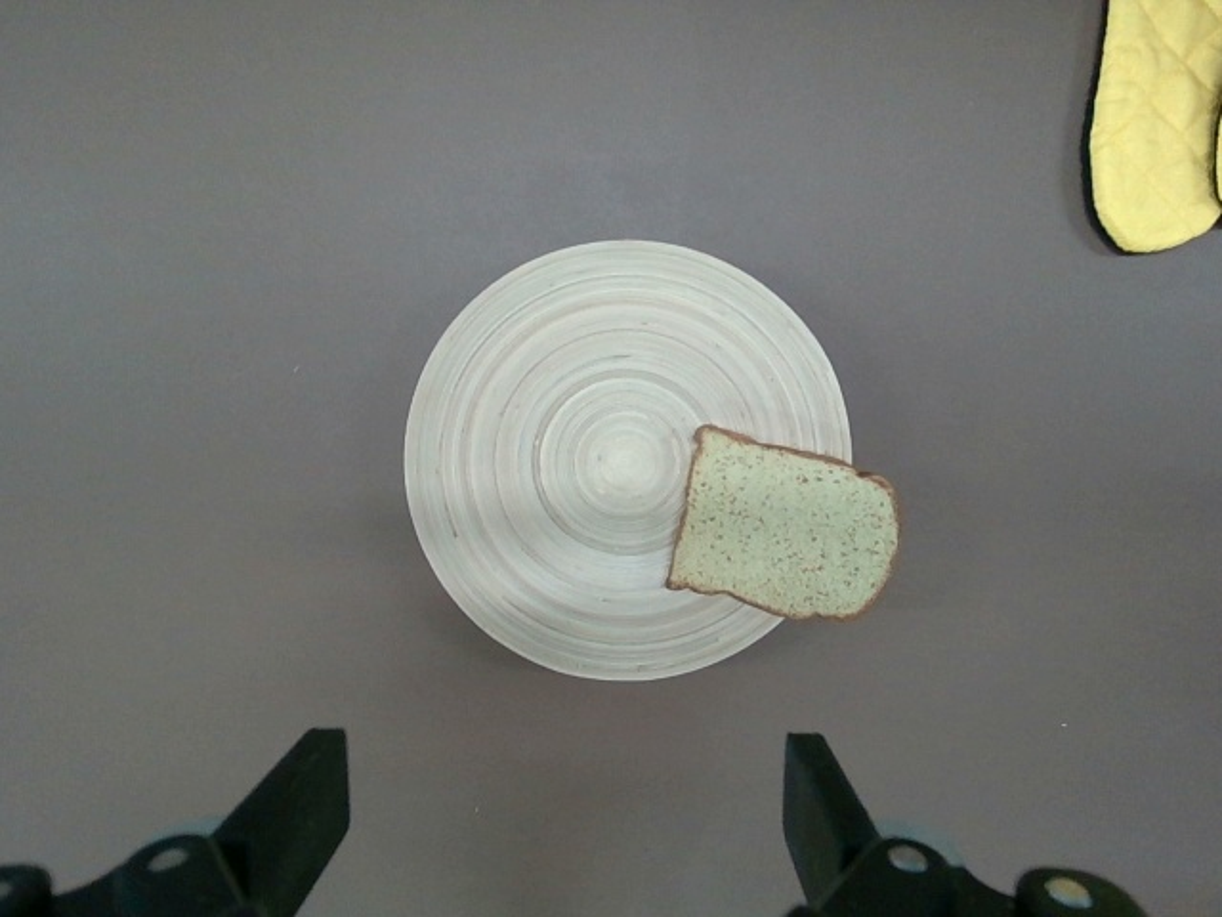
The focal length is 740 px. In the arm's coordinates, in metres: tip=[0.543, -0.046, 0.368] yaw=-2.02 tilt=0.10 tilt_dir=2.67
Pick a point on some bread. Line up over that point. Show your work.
Bread: pixel (787, 530)
Going straight down, the gripper lands at: (603, 459)
Gap right in the image ≈ 0.121 m
Gap up in the image ≈ -0.042 m
Image right, in the arm's axes = (cos(yaw), sin(yaw)) = (cos(-2.02), sin(-2.02)) = (-0.434, -0.901)
Image up, in the arm's axes = (-sin(yaw), cos(yaw)) = (0.901, -0.434)
Move = gap right * image right + gap up * image up = 0.121 * (-0.434, -0.901) + (-0.042) * (0.901, -0.434) = (-0.090, -0.091) m
New position = tip + move = (0.543, -0.046) + (-0.090, -0.091) = (0.453, -0.137) m
Length of the move = sqrt((-0.090)^2 + (-0.091)^2) = 0.128 m
Already lined up (within 0.02 m)? 0.128 >= 0.02, so no
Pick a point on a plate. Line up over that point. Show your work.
Plate: pixel (562, 400)
Going straight down, the gripper lands at: (603, 459)
Gap right in the image ≈ -0.027 m
Gap up in the image ≈ 0.042 m
Image right, in the arm's axes = (cos(yaw), sin(yaw)) = (cos(-2.02), sin(-2.02)) = (-0.434, -0.901)
Image up, in the arm's axes = (-sin(yaw), cos(yaw)) = (0.901, -0.434)
Move = gap right * image right + gap up * image up = -0.027 * (-0.434, -0.901) + 0.042 * (0.901, -0.434) = (0.050, 0.006) m
New position = tip + move = (0.543, -0.046) + (0.050, 0.006) = (0.593, -0.040) m
Length of the move = sqrt(0.050^2 + 0.006^2) = 0.050 m
Already lined up (within 0.02 m)? 0.050 >= 0.02, so no
